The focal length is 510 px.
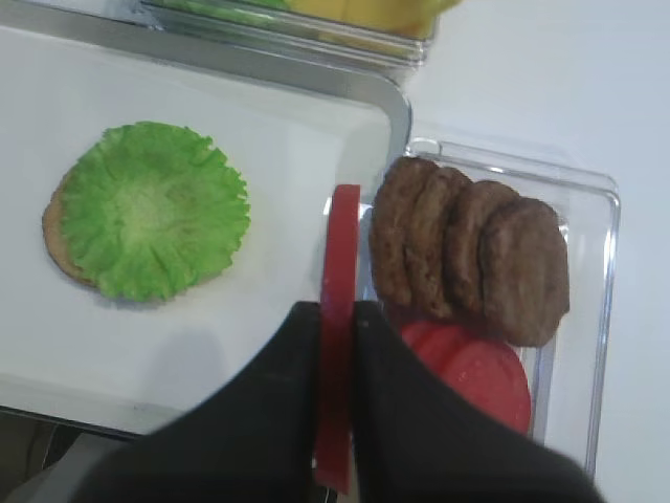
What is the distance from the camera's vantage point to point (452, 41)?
1.253 ft

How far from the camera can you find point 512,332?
11.73 inches

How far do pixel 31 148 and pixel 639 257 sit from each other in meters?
0.426

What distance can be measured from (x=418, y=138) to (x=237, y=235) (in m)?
0.146

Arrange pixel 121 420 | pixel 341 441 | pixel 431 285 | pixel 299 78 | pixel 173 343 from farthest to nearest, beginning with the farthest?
pixel 299 78 → pixel 173 343 → pixel 121 420 → pixel 431 285 → pixel 341 441

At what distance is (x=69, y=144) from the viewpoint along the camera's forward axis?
0.351 meters

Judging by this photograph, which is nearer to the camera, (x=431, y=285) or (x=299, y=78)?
(x=431, y=285)

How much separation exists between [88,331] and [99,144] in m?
0.120

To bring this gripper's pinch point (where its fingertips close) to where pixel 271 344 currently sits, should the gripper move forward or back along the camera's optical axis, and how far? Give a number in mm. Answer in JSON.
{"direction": "back", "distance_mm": 28}

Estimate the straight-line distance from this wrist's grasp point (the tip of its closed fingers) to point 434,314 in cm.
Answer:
18.5

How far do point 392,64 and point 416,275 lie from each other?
0.482 feet

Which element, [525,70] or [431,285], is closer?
[431,285]

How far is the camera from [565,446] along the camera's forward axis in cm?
33.9

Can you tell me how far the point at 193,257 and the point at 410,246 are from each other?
0.447 ft

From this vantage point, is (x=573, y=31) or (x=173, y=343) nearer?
(x=173, y=343)

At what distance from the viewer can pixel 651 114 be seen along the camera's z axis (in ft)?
1.254

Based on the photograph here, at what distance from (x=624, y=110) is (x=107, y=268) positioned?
0.377 meters

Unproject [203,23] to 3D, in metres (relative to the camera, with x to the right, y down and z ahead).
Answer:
(-0.087, -0.138, 0.335)

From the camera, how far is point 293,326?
10.3 centimetres

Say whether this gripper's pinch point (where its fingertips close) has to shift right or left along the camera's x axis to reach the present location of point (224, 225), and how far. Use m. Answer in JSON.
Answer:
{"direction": "left", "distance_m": 0.072}

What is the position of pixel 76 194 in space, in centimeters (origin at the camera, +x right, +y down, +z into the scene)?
(-16.4, -2.6, 32.4)

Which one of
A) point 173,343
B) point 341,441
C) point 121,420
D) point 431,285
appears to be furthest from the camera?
point 173,343

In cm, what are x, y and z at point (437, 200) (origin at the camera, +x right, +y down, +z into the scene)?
(5.6, -2.0, 28.8)

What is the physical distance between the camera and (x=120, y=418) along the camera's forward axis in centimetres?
31.0

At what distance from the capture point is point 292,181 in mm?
356

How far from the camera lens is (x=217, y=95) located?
1.193 ft

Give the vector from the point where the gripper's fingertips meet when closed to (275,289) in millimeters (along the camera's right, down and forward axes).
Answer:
(-41, 11, 220)
